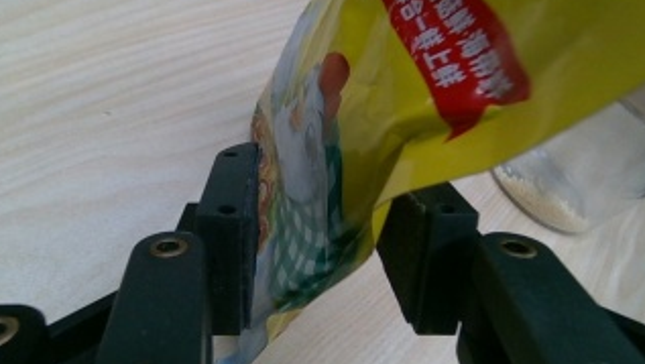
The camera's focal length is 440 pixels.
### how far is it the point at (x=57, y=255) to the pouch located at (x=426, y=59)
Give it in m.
0.129 meters

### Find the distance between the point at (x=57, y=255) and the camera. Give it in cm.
13.5 centimeters

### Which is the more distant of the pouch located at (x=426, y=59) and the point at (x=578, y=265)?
the point at (x=578, y=265)

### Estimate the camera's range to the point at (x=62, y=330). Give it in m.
0.061 meters

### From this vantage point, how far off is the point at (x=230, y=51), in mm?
233 millimeters

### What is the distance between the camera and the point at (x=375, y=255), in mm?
195 millimeters

